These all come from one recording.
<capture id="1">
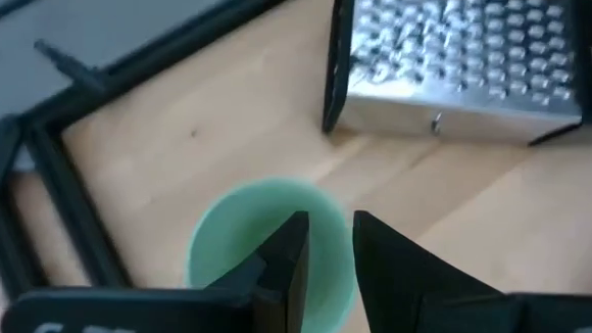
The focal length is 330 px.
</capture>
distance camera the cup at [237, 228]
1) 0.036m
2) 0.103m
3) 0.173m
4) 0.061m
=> 3
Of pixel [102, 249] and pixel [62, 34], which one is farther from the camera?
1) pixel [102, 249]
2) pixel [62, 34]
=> 2
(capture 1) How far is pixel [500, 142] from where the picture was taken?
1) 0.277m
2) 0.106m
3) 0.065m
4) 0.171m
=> 1
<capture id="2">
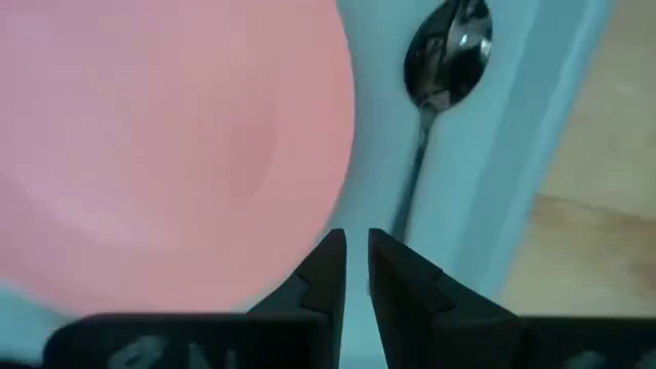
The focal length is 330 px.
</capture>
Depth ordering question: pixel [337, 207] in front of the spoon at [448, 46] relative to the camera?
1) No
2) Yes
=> 1
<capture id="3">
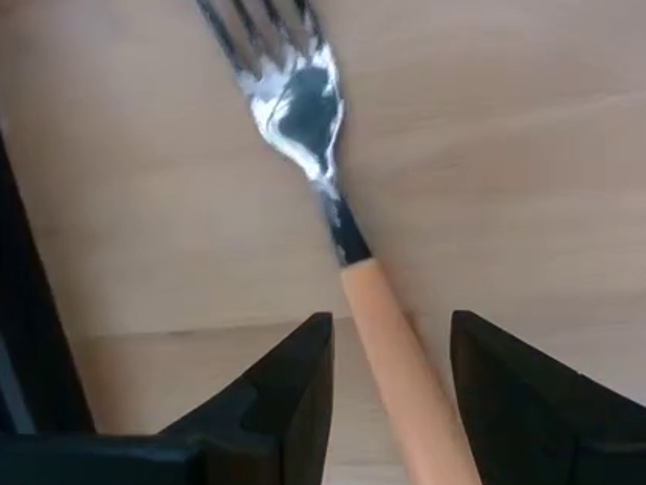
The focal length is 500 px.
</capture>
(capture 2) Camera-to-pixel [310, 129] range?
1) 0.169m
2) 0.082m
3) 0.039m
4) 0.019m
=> 1
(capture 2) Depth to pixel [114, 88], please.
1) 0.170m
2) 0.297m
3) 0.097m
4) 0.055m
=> 1
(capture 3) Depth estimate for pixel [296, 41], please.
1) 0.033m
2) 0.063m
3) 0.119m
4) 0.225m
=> 3
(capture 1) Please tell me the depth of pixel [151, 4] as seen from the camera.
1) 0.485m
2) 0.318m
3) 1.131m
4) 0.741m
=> 2
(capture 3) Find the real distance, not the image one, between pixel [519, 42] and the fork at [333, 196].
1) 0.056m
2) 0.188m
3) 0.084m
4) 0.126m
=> 1
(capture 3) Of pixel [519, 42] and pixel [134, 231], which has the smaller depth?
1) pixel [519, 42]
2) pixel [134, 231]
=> 1
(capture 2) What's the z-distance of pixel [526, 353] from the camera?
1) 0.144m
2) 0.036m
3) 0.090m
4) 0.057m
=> 2
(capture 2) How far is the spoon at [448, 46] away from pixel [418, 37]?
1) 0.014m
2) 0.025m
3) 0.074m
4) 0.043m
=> 1
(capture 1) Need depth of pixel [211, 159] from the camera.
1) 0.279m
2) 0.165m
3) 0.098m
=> 1
